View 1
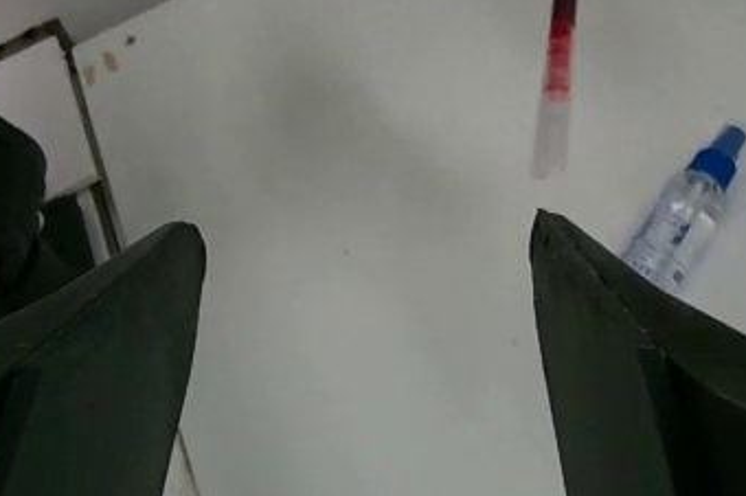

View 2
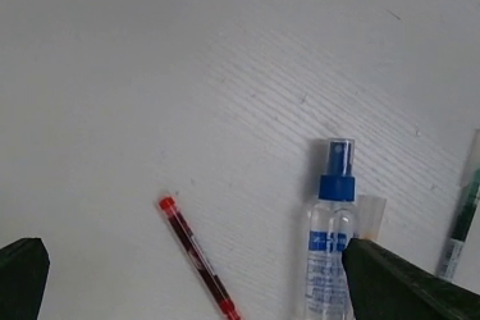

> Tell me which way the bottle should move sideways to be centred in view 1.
left
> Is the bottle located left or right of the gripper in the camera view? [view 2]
right
